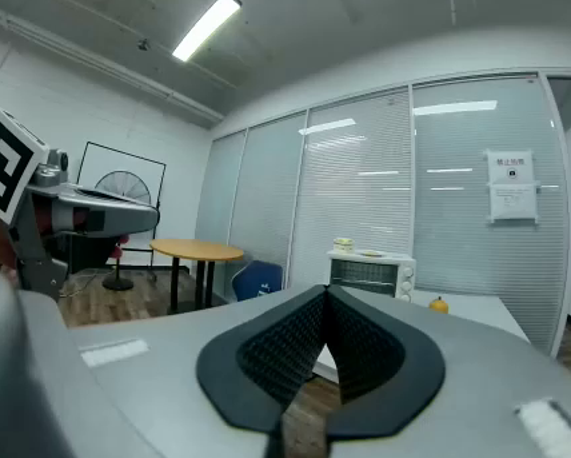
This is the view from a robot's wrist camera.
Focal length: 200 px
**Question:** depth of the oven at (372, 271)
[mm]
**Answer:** 1052 millimetres.

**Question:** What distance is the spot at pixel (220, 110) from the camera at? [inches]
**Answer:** 132.1 inches.

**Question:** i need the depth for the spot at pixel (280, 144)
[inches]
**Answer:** 84.3 inches.

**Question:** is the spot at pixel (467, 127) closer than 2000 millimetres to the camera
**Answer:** Yep.

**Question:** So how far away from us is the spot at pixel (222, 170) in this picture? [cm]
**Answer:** 295.8 centimetres.

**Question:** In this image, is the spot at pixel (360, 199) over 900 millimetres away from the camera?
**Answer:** Yep.

